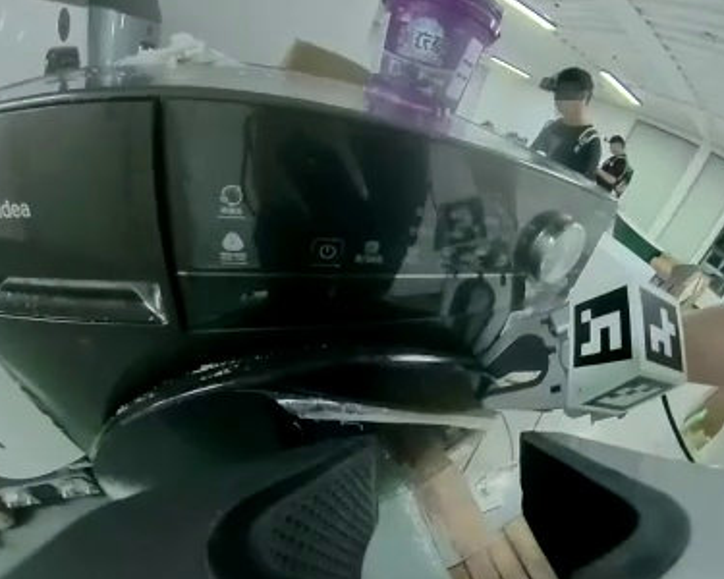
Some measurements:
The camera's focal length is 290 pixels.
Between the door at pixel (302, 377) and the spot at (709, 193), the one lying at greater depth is the spot at (709, 193).
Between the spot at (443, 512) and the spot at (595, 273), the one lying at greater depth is the spot at (595, 273).
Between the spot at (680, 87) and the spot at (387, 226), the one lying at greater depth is the spot at (680, 87).
